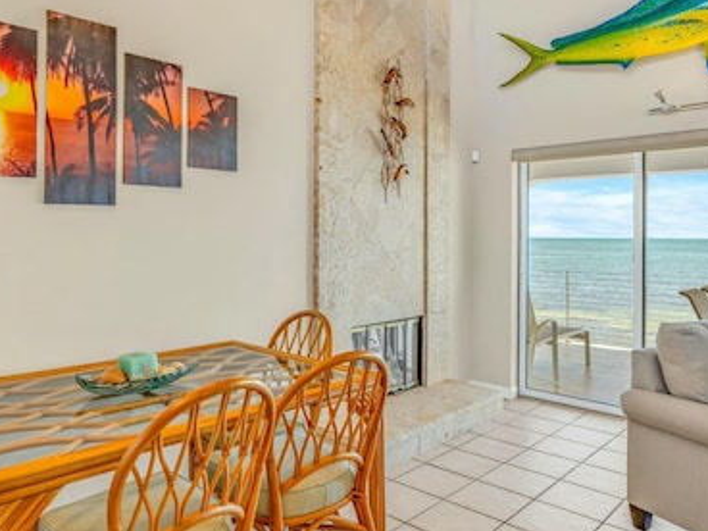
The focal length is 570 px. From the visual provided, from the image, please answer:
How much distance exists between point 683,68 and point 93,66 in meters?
3.66

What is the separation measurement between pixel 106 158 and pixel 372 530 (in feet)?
6.12

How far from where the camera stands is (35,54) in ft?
7.20

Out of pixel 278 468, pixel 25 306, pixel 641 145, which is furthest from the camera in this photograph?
pixel 641 145

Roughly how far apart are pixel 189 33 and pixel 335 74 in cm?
106

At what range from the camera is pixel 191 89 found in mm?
2770

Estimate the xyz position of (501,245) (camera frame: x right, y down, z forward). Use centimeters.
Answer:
(118, -18, 470)

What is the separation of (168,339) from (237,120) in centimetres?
120

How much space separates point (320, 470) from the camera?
6.55ft

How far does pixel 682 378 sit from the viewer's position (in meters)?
2.52

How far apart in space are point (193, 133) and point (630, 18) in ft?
10.3

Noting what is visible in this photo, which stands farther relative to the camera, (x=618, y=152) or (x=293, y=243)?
(x=618, y=152)

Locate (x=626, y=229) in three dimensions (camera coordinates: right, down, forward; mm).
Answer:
(1969, -274, 4270)

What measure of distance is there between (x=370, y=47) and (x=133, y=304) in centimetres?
235

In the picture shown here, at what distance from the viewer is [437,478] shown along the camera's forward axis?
3.25 meters

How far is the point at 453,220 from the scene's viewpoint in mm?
4650

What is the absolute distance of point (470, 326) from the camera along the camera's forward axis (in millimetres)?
4889

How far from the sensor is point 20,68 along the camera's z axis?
2.15m

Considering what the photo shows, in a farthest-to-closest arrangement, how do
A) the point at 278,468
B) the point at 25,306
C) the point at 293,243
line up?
the point at 293,243, the point at 25,306, the point at 278,468

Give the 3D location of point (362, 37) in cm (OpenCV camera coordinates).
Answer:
(5, -155, 374)

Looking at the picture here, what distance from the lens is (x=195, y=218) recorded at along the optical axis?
2844 millimetres

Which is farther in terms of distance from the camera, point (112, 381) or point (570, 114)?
point (570, 114)

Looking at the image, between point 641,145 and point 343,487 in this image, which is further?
point 641,145
